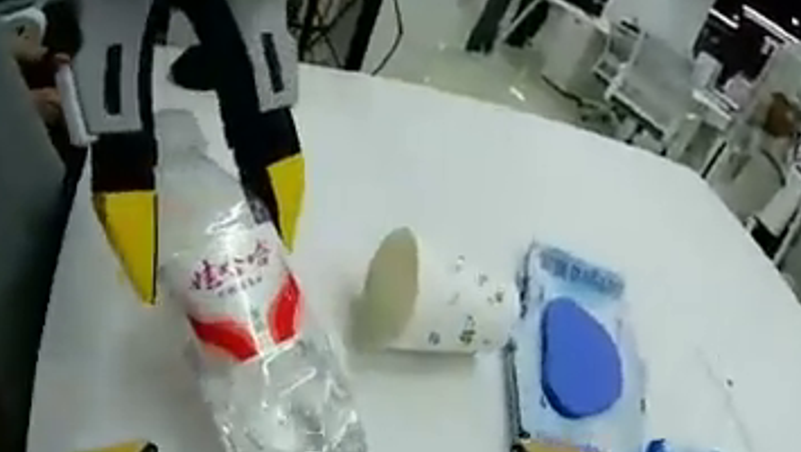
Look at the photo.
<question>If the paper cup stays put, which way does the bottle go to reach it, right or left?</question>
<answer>Right</answer>
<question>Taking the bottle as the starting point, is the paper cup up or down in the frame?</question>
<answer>Up</answer>
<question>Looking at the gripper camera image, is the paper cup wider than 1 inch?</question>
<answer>Yes</answer>
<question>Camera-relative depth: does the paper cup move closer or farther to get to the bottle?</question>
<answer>Closer</answer>
